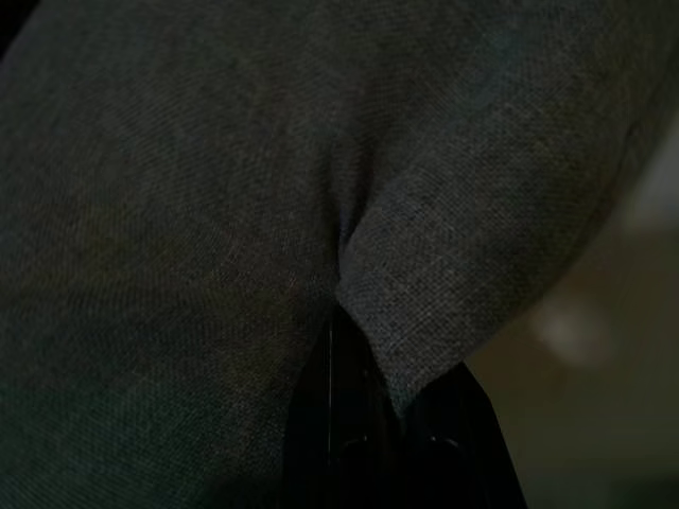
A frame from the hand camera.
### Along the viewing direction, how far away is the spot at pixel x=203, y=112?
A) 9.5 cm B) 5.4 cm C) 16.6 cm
A

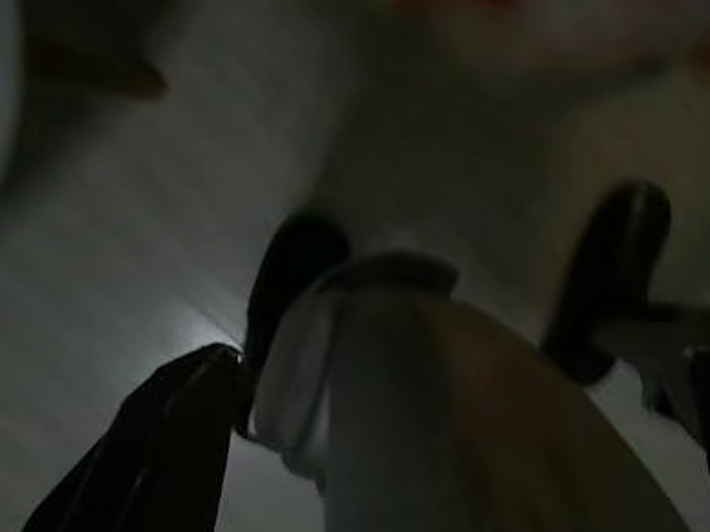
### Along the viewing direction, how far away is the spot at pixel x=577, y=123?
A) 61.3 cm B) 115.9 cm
A

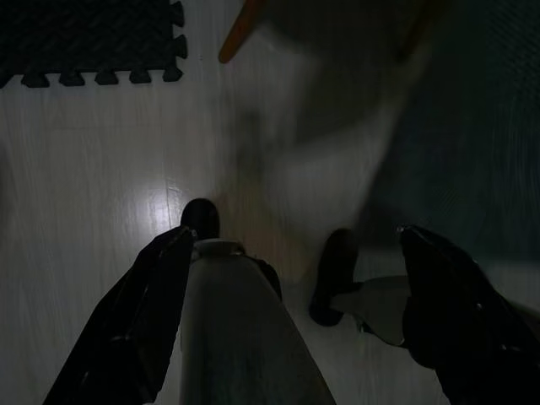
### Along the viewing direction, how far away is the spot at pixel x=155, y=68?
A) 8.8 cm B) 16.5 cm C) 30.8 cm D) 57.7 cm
D

